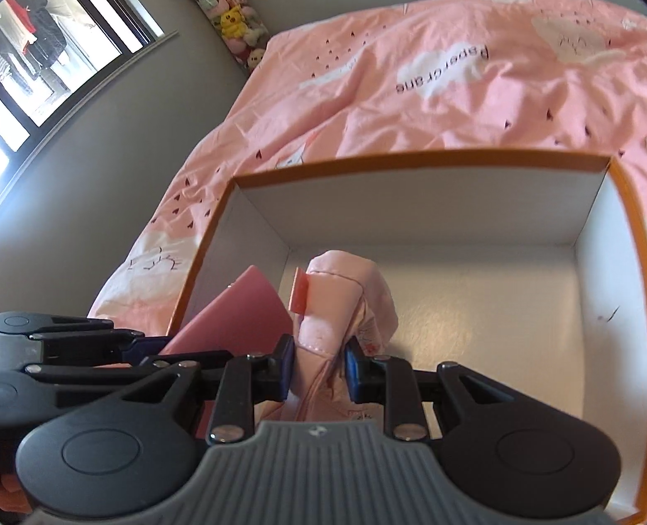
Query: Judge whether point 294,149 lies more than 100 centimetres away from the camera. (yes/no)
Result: no
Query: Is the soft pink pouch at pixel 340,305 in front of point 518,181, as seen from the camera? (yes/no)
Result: yes
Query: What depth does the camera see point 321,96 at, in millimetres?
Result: 490 millimetres
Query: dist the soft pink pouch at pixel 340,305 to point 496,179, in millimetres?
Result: 140 millimetres
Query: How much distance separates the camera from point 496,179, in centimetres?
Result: 18.1 centimetres
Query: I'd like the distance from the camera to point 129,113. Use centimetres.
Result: 113.3 centimetres
